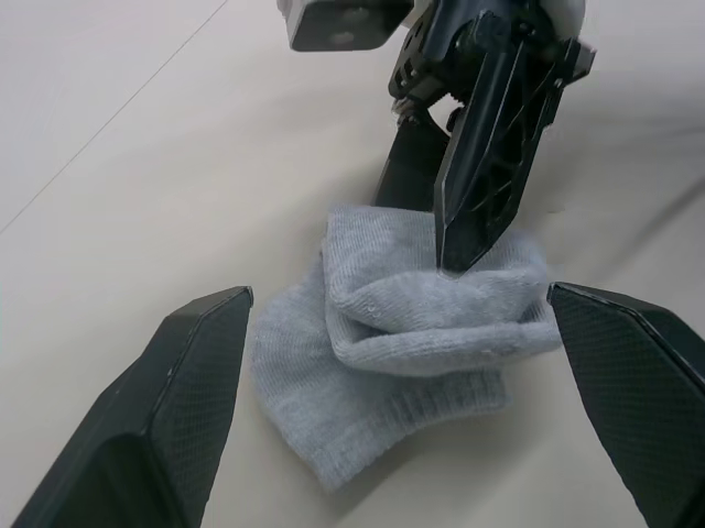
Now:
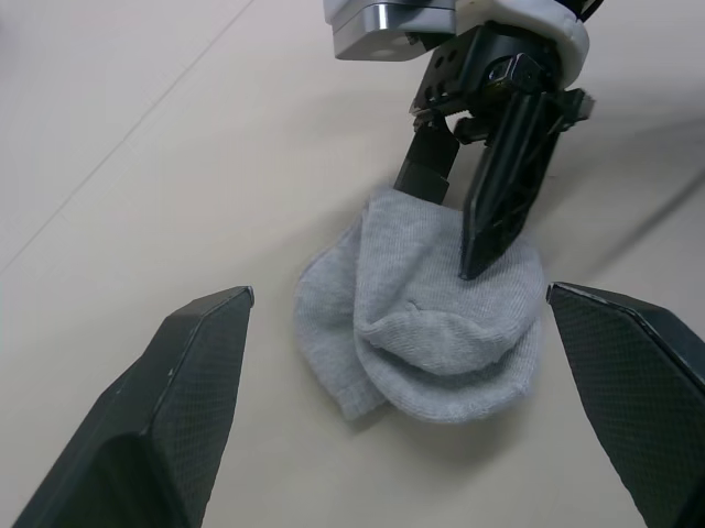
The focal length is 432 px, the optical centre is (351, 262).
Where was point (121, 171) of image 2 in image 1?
[56, 210]
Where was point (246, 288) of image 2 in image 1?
on the gripper
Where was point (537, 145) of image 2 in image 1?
moved
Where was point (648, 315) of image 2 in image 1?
on the gripper
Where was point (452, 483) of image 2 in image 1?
out of view
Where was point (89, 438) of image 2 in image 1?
on the gripper
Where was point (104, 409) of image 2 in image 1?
on the gripper
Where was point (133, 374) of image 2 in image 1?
on the gripper
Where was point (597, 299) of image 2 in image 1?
on the gripper
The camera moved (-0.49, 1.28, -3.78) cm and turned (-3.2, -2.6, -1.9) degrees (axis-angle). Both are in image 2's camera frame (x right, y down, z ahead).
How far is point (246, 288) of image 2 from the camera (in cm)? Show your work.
Same point in image 1: it moves with the camera, so can't triangulate
Depth by eye ~ 9.7 cm
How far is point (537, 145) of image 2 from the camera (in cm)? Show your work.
Same point in image 1: it moved, so can't triangulate
Depth by eye ~ 17.2 cm
